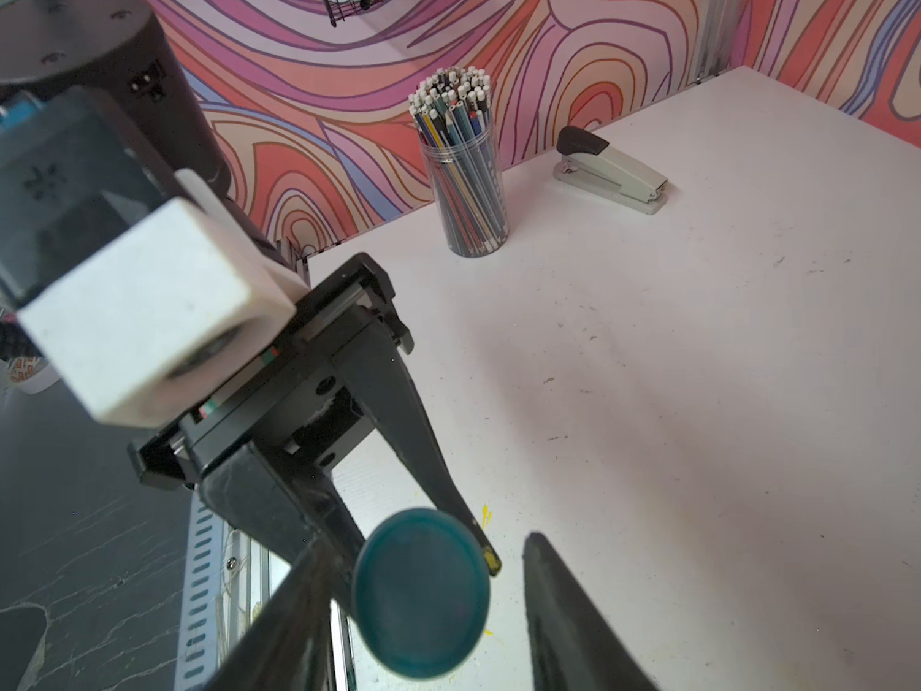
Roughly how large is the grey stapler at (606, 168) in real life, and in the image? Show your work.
True size ≈ 14.1 cm
Edges: (557, 148), (660, 191)
Size in the image = √((660 - 557)² + (191 - 148)²) = 112 px
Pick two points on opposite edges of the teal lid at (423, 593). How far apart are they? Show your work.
True size ≈ 3.3 cm
Edges: (352, 593), (489, 593)
Size in the image = 489 - 352 = 137 px
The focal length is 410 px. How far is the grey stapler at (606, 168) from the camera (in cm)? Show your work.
Depth = focal length × true size / size in the image = 410 × 14.1 / 112 = 51.6 cm
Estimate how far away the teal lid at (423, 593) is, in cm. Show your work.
Depth = focal length × true size / size in the image = 410 × 3.3 / 137 = 9.9 cm
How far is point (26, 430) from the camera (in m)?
0.57
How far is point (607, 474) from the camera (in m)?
0.35
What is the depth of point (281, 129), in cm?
57.5
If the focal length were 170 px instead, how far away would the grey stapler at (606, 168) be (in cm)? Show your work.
Depth = focal length × true size / size in the image = 170 × 14.1 / 112 = 21.4 cm
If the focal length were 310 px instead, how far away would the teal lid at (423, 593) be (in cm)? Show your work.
Depth = focal length × true size / size in the image = 310 × 3.3 / 137 = 7.5 cm
